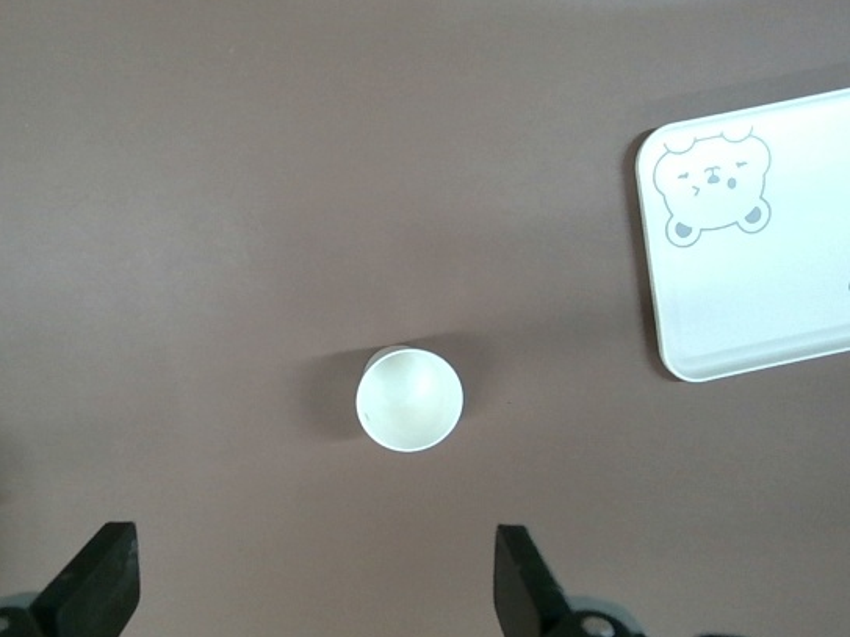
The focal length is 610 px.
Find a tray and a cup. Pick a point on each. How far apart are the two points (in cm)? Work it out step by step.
Tray: pixel (744, 191), depth ≈ 51.4 cm
Cup: pixel (409, 395), depth ≈ 52.3 cm
Gap in the image plane ≈ 33.5 cm
Depth gap = 52.3 - 51.4 = 0.9 cm
Straight-line distance = √(gap in the image plane² + depth gap²) = √(33.5² + 0.9²) = 33.5 cm
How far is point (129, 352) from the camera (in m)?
0.510
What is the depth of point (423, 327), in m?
0.520
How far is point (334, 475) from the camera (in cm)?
53.3
